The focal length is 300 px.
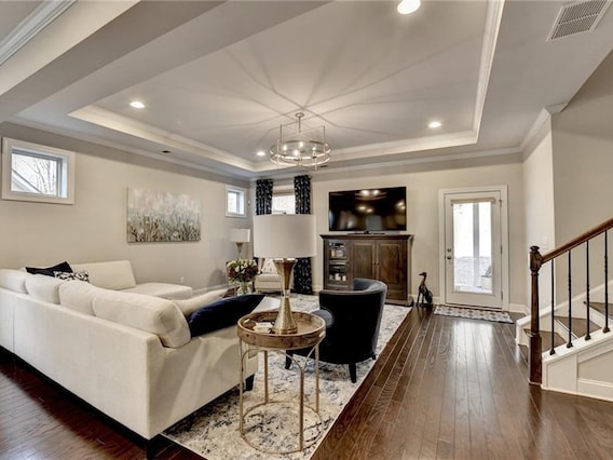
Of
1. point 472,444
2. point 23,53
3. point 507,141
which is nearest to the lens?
point 472,444

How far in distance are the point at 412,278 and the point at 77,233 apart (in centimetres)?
562

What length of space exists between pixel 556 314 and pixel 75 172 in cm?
632

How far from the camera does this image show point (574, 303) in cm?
335

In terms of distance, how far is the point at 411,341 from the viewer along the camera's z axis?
3719 millimetres

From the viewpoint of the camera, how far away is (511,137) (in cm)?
455

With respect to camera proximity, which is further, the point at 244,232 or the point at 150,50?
the point at 244,232

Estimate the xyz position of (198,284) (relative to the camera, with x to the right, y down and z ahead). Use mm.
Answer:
(-2208, 1101, 5995)

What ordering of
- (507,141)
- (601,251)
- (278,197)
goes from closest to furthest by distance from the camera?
(601,251) → (507,141) → (278,197)

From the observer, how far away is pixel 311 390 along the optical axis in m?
2.52

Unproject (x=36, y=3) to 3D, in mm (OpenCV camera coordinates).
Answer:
(-1901, -1588, 2031)

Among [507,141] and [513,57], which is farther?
[507,141]

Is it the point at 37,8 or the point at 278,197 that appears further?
the point at 278,197

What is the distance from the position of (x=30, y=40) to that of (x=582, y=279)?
5.60m

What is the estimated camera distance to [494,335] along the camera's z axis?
3.95 metres

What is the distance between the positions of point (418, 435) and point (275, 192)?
5.94 m

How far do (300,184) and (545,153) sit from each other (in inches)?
167

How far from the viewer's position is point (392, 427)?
2.08 m

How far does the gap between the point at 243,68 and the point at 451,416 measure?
338 cm

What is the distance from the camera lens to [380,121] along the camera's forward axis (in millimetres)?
4324

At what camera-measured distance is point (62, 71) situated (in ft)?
7.21

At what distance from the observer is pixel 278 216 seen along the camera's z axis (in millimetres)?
1943

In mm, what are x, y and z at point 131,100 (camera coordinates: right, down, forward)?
(-2120, -1556, 3535)
